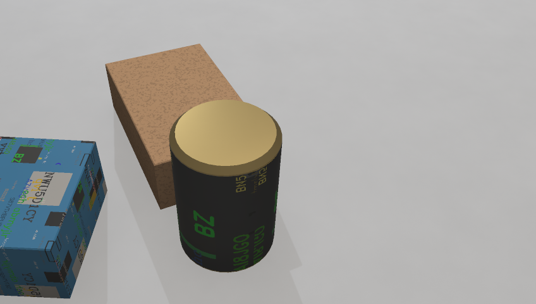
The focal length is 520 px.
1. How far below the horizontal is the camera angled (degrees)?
43
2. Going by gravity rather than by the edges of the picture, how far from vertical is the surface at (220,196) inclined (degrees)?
0
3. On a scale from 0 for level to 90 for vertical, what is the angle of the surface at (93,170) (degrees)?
90
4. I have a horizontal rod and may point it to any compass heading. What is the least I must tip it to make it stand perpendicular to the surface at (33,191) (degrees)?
90
